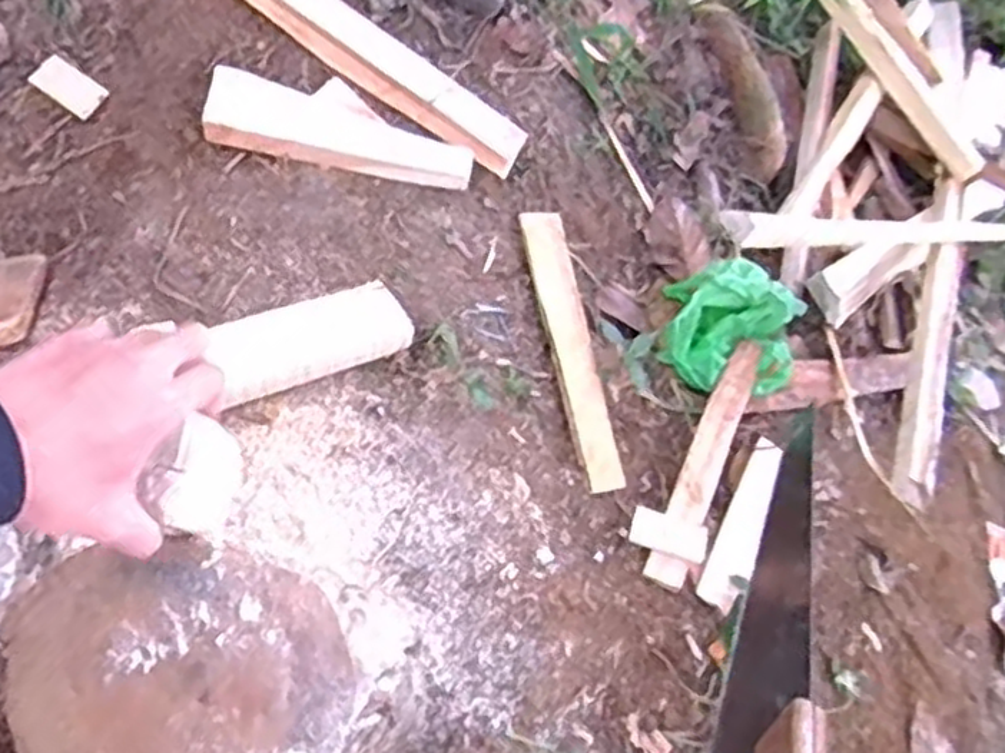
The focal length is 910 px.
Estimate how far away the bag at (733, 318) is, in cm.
99.0
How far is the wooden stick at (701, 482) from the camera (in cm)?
93.4
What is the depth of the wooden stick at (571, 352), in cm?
90.3
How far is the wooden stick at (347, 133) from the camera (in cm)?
85.4
